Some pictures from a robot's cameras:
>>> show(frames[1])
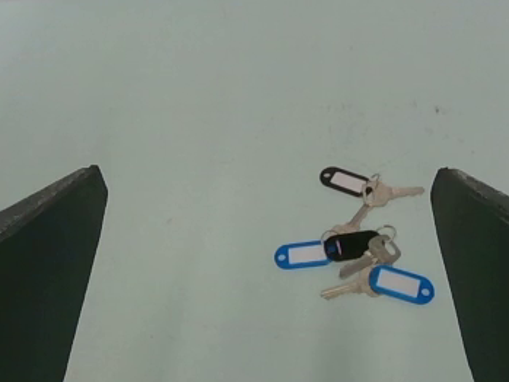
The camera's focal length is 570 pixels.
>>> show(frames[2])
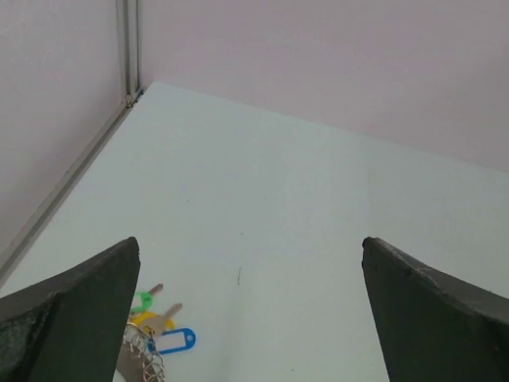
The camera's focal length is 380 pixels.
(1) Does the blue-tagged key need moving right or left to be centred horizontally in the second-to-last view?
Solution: left
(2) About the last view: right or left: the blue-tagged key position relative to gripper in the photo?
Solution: left
